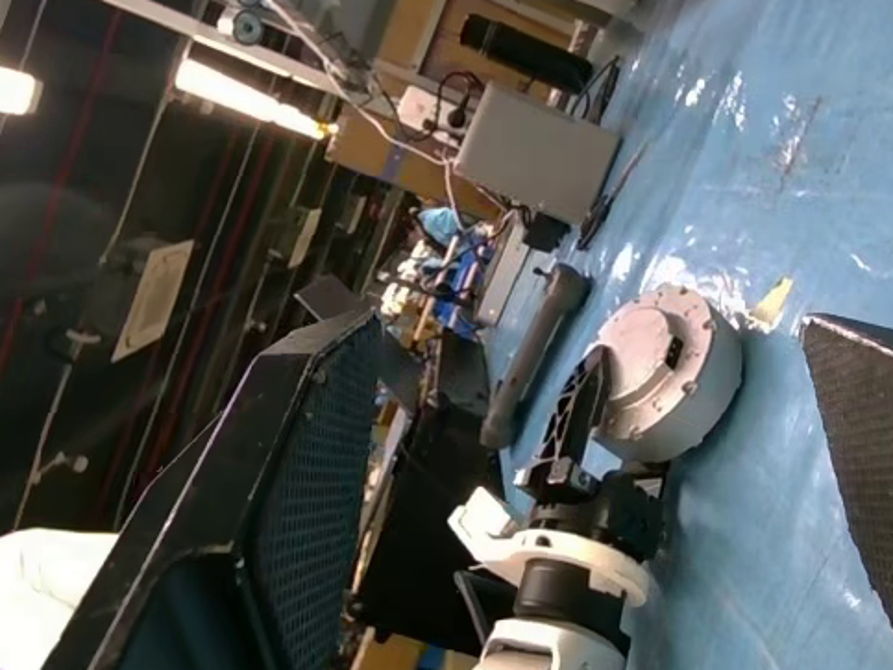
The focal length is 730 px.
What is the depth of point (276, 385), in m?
0.08
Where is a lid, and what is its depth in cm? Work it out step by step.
Position in the image: (664, 341)
Edges: (601, 444), (715, 307)
Apparent size = sqrt((715 - 601)**2 + (444 - 307)**2) = 178 px
True size ~ 8.6 cm
Distance from the camera = focal length * true size / apparent size = 730 * 8.6 / 178 = 35.3 cm
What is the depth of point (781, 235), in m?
0.34
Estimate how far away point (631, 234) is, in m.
0.58
